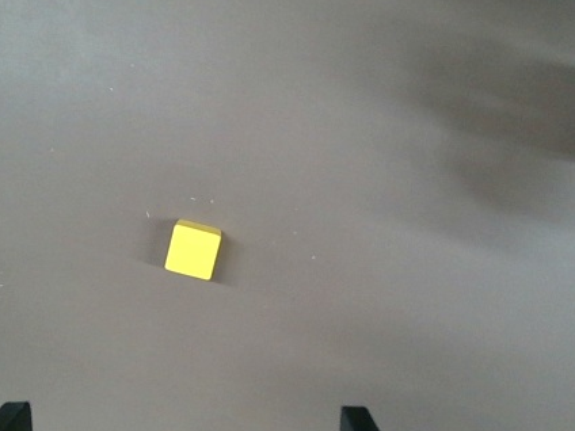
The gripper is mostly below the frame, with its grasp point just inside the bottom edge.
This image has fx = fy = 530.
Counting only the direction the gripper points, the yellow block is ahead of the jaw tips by 0.392 metres.
